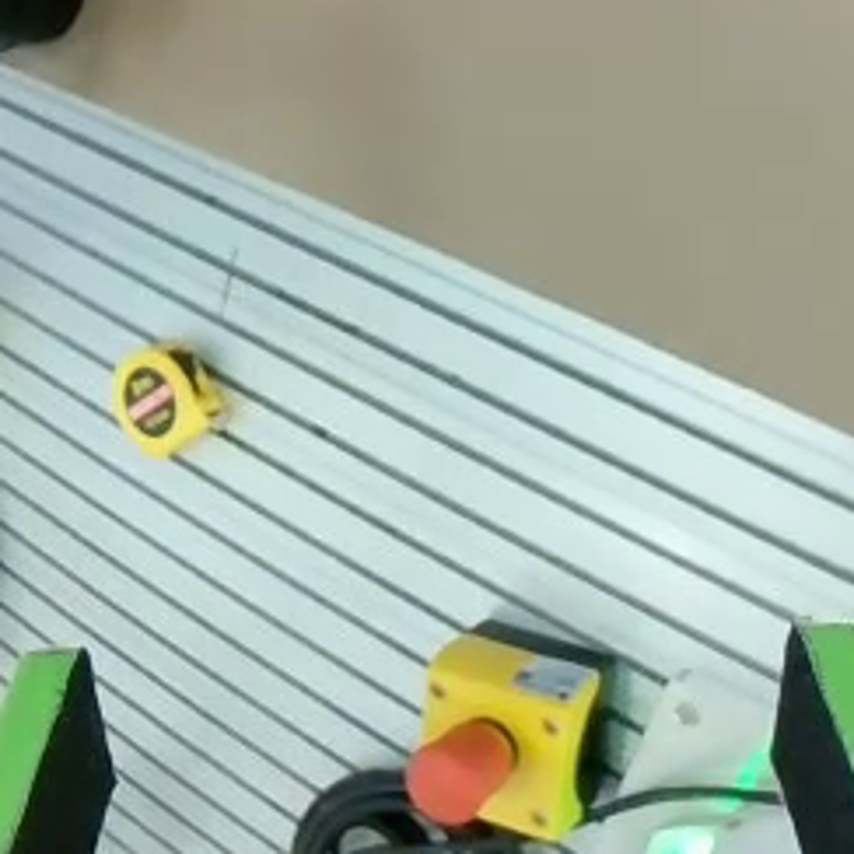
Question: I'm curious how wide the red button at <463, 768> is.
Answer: About 0.050 m

